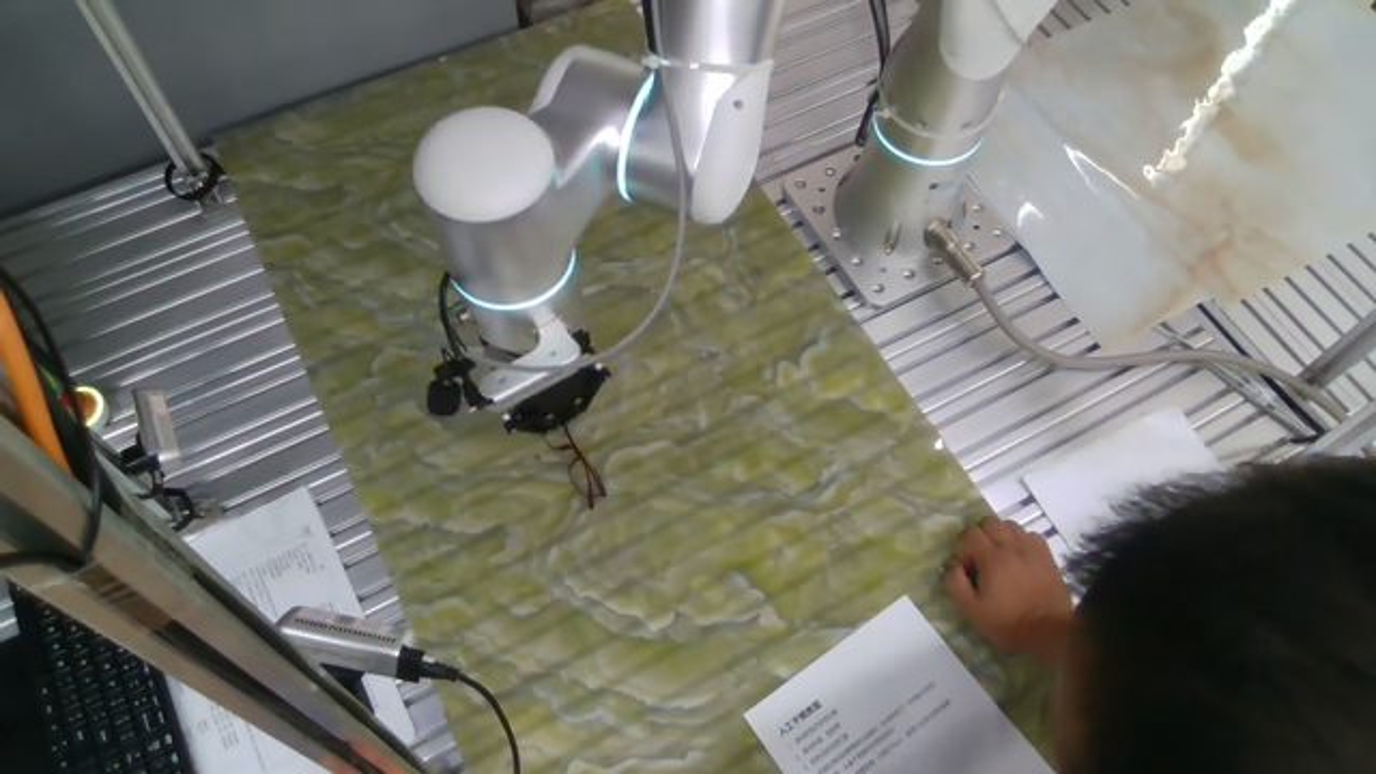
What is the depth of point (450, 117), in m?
0.643
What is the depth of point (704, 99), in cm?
70.0
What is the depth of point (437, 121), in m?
0.642
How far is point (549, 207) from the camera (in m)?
0.692
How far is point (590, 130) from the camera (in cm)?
70.0
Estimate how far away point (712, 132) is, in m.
0.706
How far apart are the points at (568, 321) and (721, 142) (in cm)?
20.5
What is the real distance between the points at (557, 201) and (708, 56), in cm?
14.5
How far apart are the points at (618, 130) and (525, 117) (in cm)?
8.8
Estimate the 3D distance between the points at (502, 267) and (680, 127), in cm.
16.3
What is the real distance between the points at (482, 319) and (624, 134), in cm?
18.8
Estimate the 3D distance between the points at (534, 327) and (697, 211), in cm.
16.3
